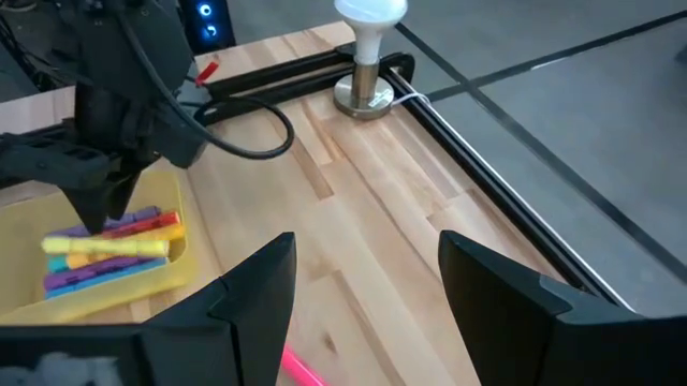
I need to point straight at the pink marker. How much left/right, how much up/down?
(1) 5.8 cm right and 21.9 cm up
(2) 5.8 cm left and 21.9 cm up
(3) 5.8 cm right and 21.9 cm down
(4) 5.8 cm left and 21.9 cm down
4
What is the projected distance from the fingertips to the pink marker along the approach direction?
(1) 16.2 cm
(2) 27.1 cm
1
